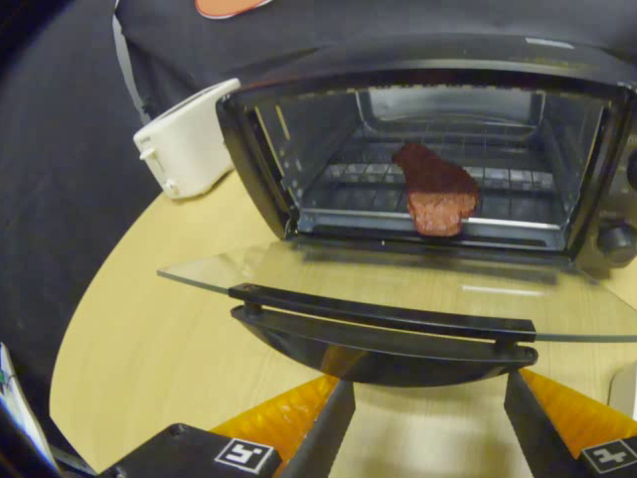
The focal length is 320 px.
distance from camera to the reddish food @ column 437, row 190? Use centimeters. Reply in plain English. The reddish food @ column 437, row 190 appears at a camera distance of 26.1 centimeters.
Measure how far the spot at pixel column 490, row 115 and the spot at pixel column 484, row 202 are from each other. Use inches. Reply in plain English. The vector from the spot at pixel column 490, row 115 to the spot at pixel column 484, row 202 has a length of 7.6 inches.
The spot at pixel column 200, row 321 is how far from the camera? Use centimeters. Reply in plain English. The spot at pixel column 200, row 321 sits 33.3 centimeters from the camera.
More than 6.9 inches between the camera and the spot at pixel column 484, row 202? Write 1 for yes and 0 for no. 1
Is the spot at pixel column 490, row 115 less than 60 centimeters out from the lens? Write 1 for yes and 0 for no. 1
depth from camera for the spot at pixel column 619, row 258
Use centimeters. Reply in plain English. In this image, the depth of the spot at pixel column 619, row 258 is roughly 17.0 centimeters.
